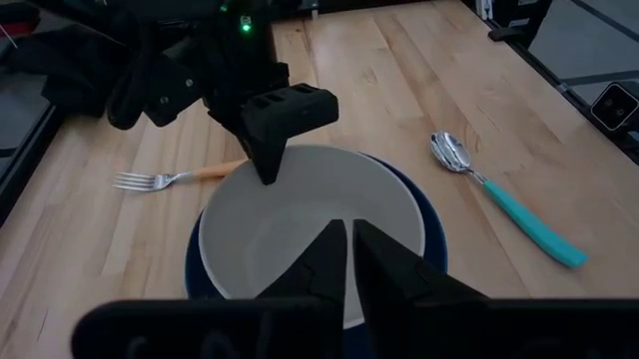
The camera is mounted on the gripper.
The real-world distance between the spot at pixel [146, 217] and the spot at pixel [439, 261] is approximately 0.29 metres.
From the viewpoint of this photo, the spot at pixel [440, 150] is 0.37 metres away.
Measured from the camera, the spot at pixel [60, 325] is 0.26 metres away.
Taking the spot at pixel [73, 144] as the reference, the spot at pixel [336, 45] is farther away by 0.13 metres.
